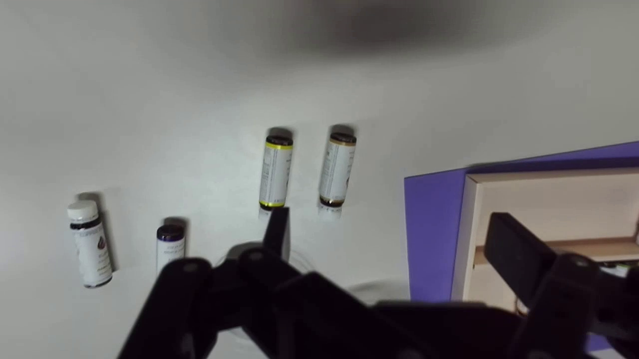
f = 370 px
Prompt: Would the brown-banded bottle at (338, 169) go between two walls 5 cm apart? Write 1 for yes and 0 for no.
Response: 1

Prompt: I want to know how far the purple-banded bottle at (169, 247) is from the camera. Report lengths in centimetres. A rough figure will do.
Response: 33

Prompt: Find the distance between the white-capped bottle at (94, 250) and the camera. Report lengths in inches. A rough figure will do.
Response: 13

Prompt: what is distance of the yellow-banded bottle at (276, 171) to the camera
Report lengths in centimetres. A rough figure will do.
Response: 32

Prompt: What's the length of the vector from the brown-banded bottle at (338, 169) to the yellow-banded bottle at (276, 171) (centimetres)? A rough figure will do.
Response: 6

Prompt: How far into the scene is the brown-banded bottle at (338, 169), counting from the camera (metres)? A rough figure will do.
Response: 0.33

